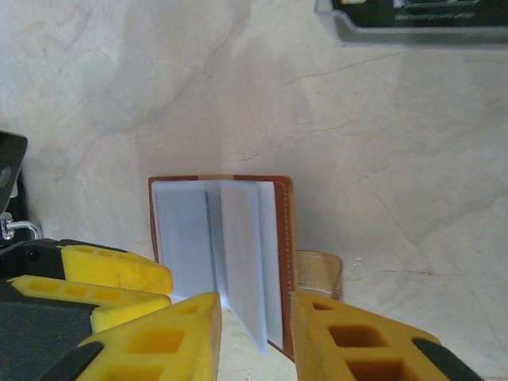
### Where does the tan strap sit laterally compared with the fingertips?
39 mm right

### How far away does the tan strap sit from the point where this was shot?
189 mm

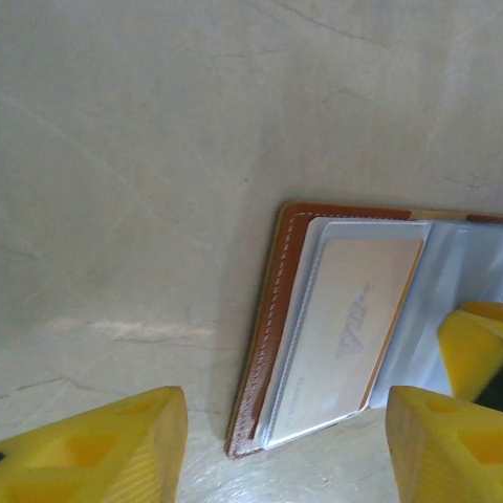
### Where does the card holder at <244, 439> sit laterally compared with the fingertips?
15 mm left

### How far away does the card holder at <244, 439> sit from the point where this was shot?
156 mm

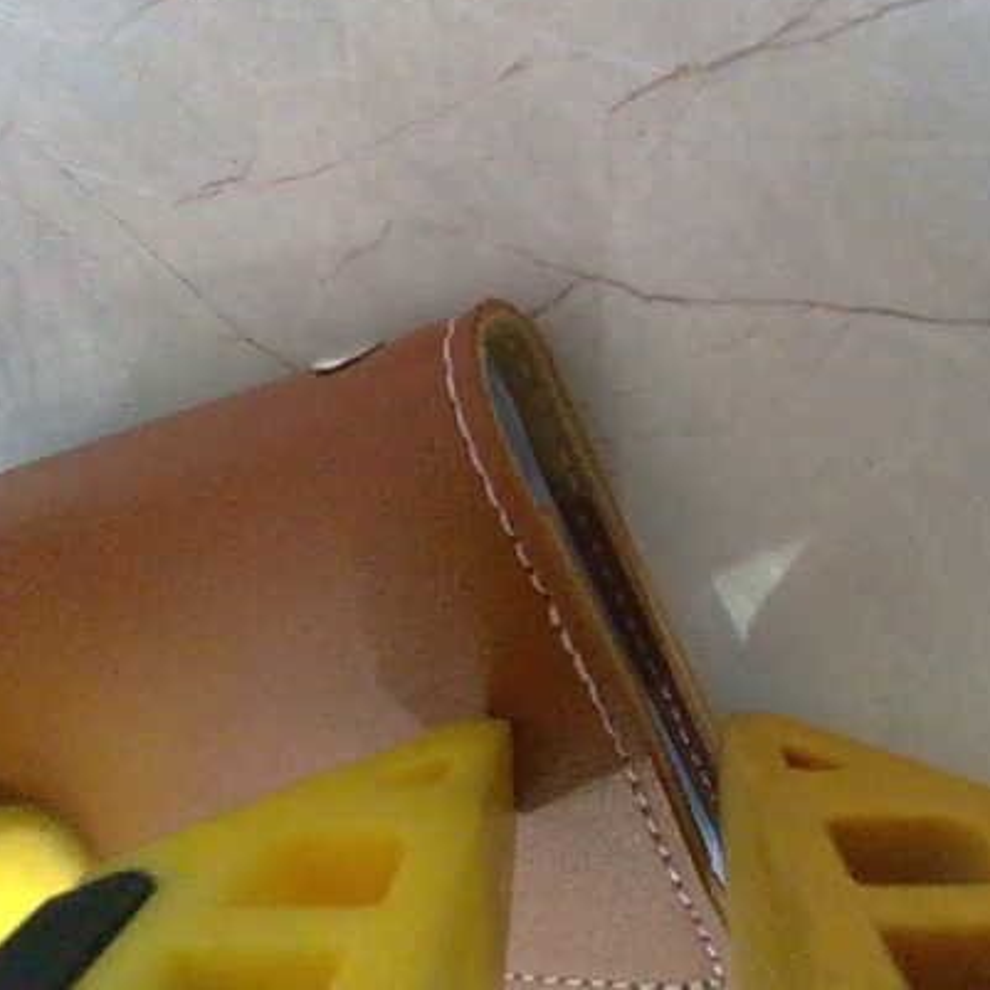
### Where does the wallet sit laterally compared with the fingertips?
51 mm left

### How far away does the wallet sit from the point where this was shot?
102 mm

